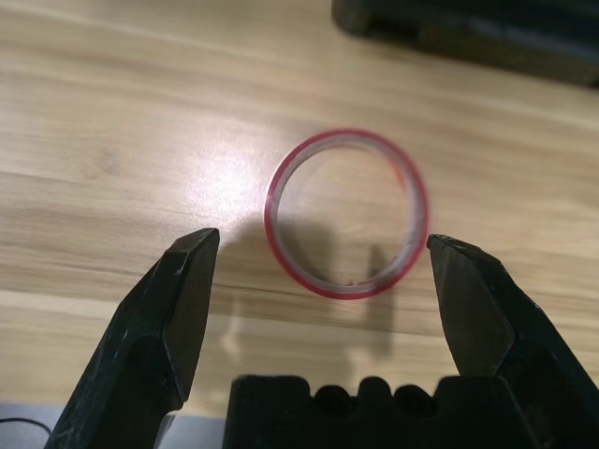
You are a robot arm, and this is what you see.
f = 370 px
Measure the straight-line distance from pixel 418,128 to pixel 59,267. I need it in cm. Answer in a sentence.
Measured in 3D, the distance from pixel 418,128 to pixel 59,267 is 21.3 cm.
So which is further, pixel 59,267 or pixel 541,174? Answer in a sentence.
Comparing pixel 59,267 with pixel 541,174, the object at greater depth is pixel 541,174.
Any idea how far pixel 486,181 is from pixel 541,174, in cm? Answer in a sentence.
The Euclidean distance from pixel 486,181 to pixel 541,174 measures 3.9 cm.
